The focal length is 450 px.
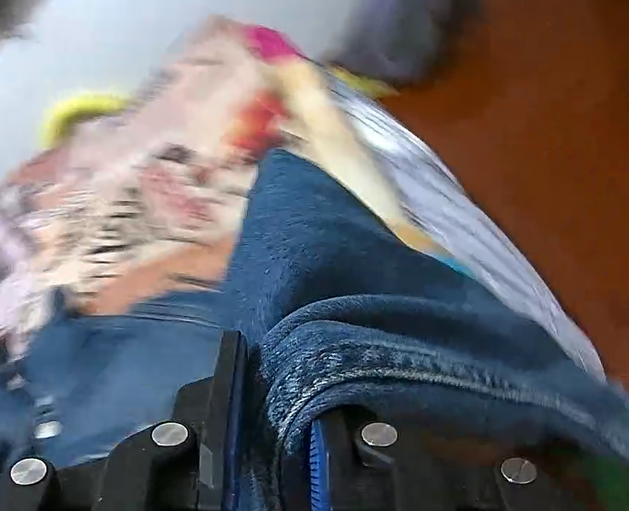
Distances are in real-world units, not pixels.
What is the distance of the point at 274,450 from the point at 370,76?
141.0cm

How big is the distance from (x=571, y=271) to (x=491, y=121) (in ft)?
1.61

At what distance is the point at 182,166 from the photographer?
2.101 feet

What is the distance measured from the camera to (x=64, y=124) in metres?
1.37

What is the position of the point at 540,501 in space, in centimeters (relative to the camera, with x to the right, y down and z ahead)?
(3.7, 3.9, 5.8)

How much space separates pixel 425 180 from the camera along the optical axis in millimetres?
592

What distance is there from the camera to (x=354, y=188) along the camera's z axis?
1.662 ft

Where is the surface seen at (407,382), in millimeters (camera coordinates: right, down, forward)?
(21, 28, 96)

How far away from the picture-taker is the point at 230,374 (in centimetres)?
9.1

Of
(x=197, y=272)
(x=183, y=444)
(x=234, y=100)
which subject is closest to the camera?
(x=183, y=444)

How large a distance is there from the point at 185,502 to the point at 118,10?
152.8 centimetres

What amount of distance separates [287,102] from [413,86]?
0.84 m

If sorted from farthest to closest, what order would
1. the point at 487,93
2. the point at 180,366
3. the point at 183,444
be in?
1. the point at 487,93
2. the point at 180,366
3. the point at 183,444

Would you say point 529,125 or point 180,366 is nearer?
point 180,366

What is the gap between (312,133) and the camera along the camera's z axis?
586 millimetres

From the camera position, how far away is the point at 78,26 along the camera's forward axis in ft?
3.90

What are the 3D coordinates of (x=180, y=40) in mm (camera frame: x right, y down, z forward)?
(-436, -717, 1351)

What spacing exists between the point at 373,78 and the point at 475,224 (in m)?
0.97

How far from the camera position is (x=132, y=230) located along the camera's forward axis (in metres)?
0.56

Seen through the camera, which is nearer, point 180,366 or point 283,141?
point 180,366

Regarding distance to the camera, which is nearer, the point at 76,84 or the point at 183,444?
the point at 183,444

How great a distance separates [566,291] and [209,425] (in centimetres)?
85.9

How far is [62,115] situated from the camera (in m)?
1.35
